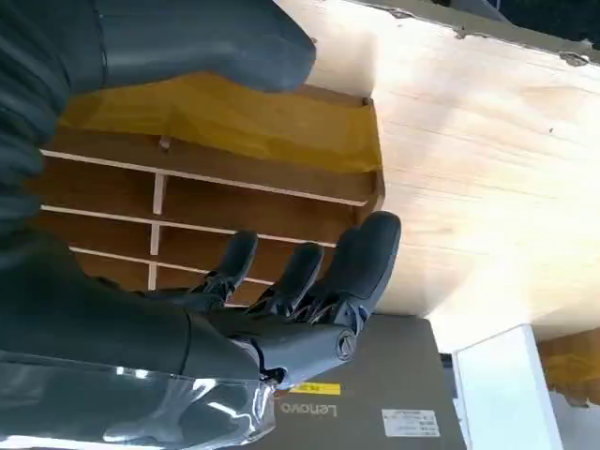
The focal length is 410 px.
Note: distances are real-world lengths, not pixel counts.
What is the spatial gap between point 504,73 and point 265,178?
0.443 feet

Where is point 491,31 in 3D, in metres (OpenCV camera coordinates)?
(0.092, -0.092, 0.189)

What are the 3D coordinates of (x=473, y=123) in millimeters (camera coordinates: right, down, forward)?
(104, -61, 237)

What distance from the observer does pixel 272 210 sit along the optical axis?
21.6cm

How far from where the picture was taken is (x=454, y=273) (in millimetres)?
429

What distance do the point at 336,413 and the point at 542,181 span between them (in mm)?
306

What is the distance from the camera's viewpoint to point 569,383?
1.968 ft

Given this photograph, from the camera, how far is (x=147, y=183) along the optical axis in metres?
0.20

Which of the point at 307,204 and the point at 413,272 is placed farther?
the point at 413,272

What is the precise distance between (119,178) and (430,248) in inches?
11.25

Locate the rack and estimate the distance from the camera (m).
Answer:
[230, 201], 0.211 m

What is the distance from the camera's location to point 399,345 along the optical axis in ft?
1.66

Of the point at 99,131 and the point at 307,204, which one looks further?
the point at 307,204

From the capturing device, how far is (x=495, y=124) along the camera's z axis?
0.775 ft

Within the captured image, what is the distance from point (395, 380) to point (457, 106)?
0.35 meters

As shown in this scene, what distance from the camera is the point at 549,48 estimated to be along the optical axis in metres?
0.19

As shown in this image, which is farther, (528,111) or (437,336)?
(437,336)

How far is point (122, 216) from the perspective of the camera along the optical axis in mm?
187
